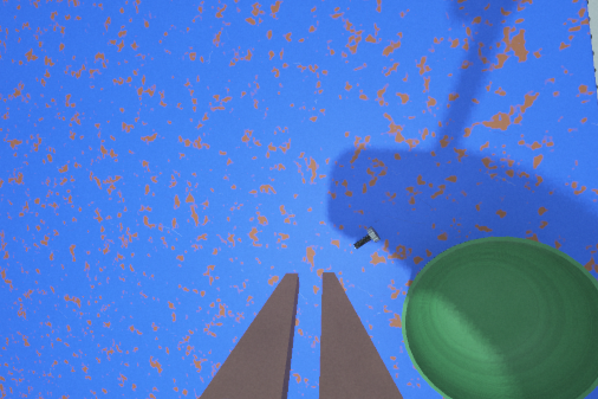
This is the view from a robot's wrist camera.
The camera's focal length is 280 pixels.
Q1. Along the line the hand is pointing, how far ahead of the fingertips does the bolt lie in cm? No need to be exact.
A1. 10 centimetres

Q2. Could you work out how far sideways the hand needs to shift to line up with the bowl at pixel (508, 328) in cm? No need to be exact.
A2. 16 centimetres right

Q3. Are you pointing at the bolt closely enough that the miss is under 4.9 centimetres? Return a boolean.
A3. false

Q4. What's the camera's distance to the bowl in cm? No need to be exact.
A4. 23 centimetres

